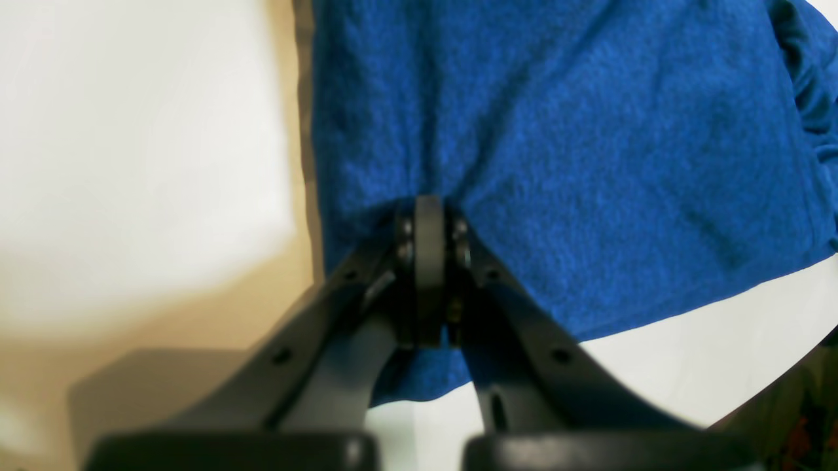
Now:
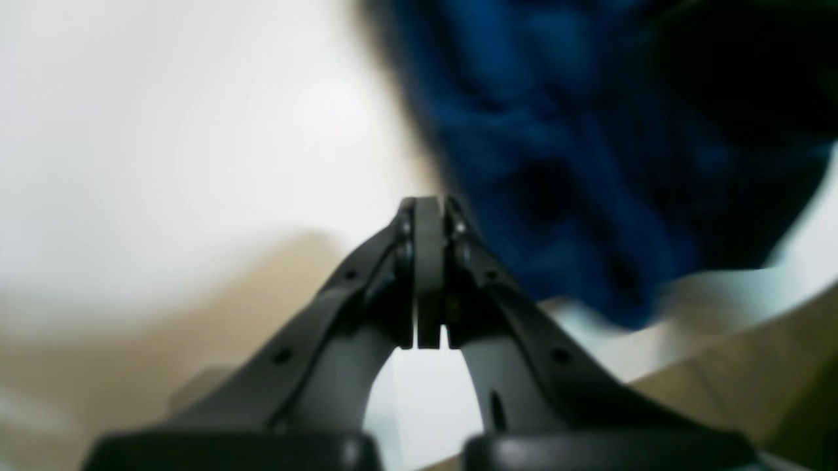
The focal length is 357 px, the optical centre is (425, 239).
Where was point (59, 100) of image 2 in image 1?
out of view
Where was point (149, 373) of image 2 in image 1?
out of view
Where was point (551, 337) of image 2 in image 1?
on the gripper
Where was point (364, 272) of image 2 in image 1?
on the gripper
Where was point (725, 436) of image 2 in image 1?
on the gripper
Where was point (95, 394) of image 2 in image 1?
out of view
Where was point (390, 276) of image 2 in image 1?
on the gripper
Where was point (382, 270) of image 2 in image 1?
on the gripper
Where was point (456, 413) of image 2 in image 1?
out of view
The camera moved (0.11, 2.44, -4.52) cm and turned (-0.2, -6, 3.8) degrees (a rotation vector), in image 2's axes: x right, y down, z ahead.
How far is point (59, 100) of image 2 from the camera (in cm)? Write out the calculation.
Match in image 1: out of view, so can't triangulate
Estimated depth ≈ 13.1 cm
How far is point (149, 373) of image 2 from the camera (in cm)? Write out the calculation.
Match in image 1: out of view, so can't triangulate
Estimated depth ≈ 13.8 cm
